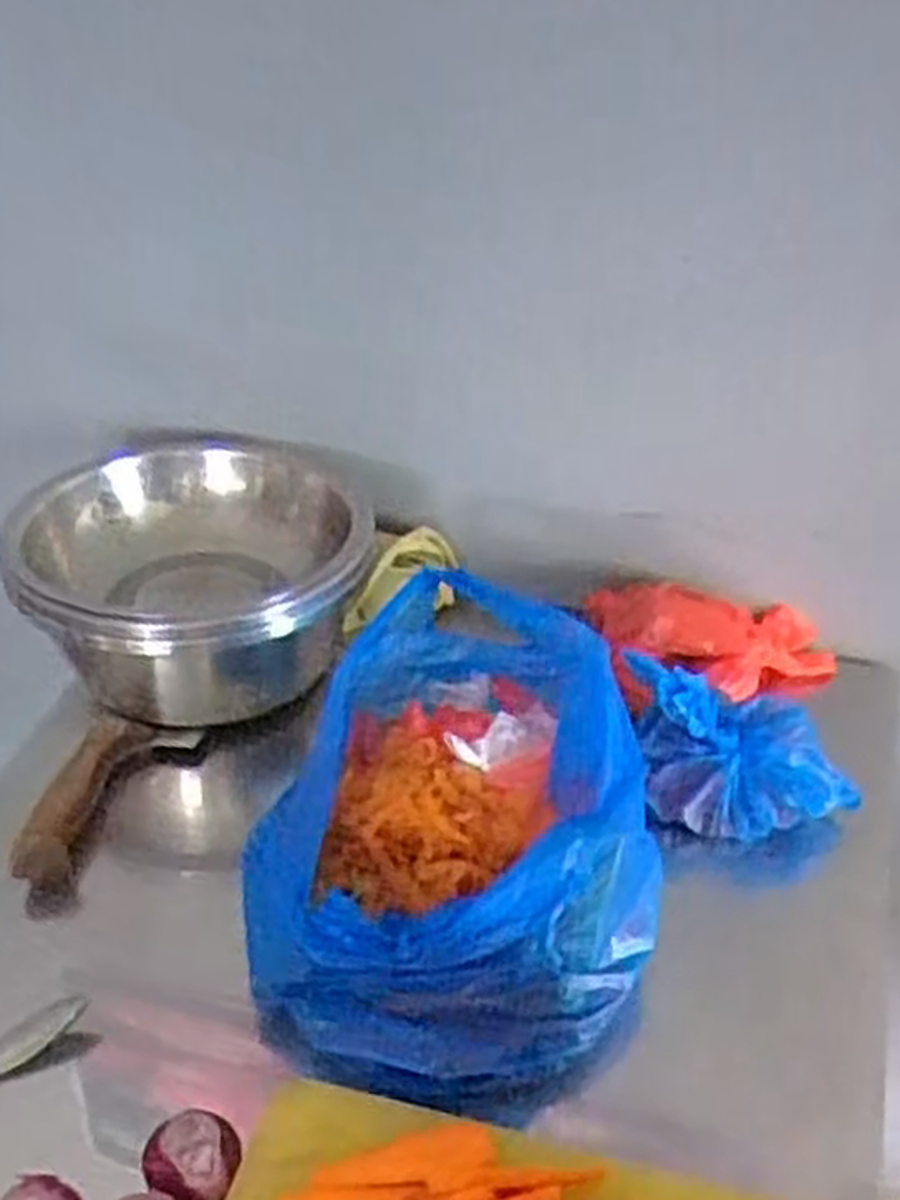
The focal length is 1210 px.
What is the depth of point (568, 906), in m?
0.678
